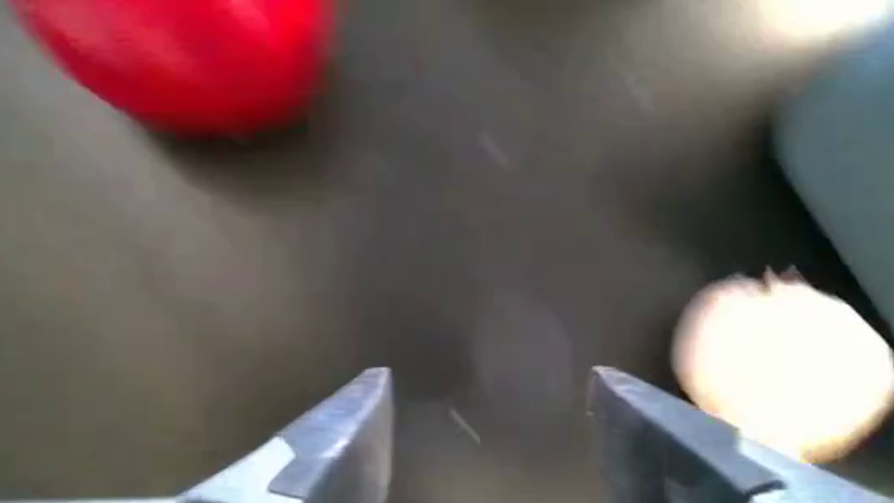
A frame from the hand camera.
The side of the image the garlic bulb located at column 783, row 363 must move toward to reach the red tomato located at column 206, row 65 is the left.
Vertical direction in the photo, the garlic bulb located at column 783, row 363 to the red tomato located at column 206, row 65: up.
